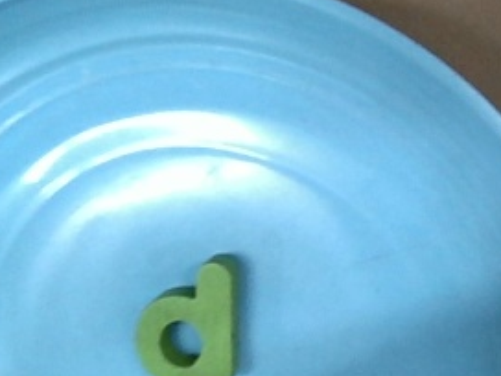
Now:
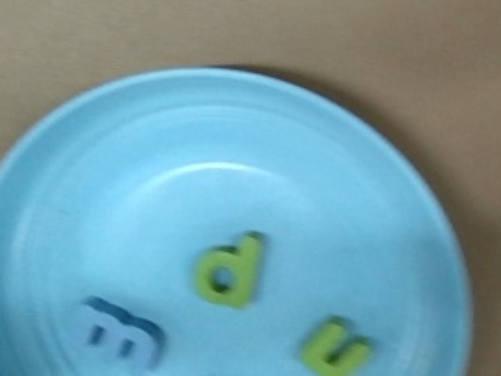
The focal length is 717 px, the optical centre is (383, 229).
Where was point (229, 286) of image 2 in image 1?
[197, 353]
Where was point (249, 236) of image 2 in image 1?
[215, 263]
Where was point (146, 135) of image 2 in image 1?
[22, 129]
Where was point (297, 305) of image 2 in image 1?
[315, 367]
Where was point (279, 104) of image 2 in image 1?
[211, 24]
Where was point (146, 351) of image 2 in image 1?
out of view
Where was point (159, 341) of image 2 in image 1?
out of view
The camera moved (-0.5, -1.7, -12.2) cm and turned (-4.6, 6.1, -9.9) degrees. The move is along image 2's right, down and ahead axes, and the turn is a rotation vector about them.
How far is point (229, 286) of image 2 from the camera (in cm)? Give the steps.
Match in image 1: (197, 353)
Lens distortion: small
With the camera's turn undone = (197, 353) rotated by (4.6, -6.1, 9.9) degrees = (101, 257)
Disparity in x = 101 - 229 = -128 px
Pixels from centre = 101 - 383 = -282 px
Depth = (focal length * move right - pixels from centre * move ahead) / disparity = (717 * (-0.5) - (-282) * (-12.2)) / (-128) = (-358.5 - 3440.4) / (-128) = -3798.9 / (-128) = 29.7 cm
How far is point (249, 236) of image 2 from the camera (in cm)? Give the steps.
Match in image 1: (215, 263)
Lens distortion: small
With the camera's turn undone = (215, 263) rotated by (4.6, -6.1, 9.9) degrees = (134, 169)
Disparity in x = 134 - 249 = -115 px
Pixels from centre = 134 - 383 = -249 px
Depth = (focal length * move right - pixels from centre * move ahead) / disparity = (717 * (-0.5) - (-249) * (-12.2)) / (-115) = (-358.5 - 3037.8) / (-115) = -3396.3 / (-115) = 29.5 cm
